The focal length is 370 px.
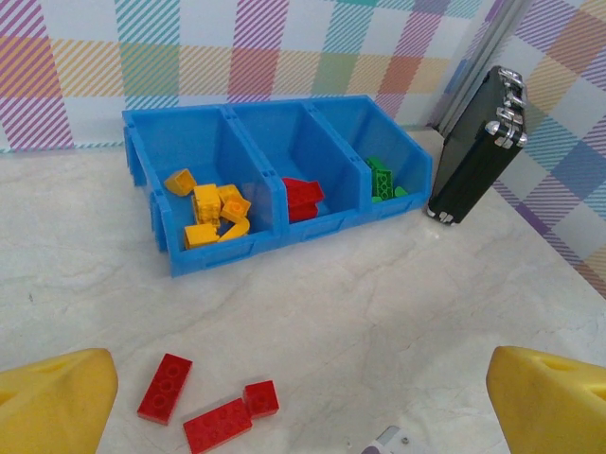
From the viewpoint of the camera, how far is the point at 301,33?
2.141ft

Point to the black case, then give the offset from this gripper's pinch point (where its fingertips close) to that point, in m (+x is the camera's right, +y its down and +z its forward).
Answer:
(477, 143), offset (0.283, -0.169, 0.490)

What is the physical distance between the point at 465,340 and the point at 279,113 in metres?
0.471

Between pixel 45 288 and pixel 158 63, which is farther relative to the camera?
pixel 158 63

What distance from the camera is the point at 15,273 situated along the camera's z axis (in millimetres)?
446

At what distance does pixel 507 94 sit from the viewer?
24.64 inches

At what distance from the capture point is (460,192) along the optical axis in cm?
64.1

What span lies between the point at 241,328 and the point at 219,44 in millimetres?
453

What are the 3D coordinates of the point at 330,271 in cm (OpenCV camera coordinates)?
(5.0, 6.6, 56.6)

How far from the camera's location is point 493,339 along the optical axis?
0.557m

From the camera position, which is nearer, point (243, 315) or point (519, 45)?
point (243, 315)

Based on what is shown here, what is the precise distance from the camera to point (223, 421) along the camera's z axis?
378 millimetres

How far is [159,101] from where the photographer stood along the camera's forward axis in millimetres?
636

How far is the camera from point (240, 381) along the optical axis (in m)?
0.427

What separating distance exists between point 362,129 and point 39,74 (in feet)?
1.806

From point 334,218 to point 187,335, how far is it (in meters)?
0.266

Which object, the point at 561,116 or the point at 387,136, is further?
the point at 561,116

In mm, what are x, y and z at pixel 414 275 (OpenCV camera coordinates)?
(189, 77, 603)
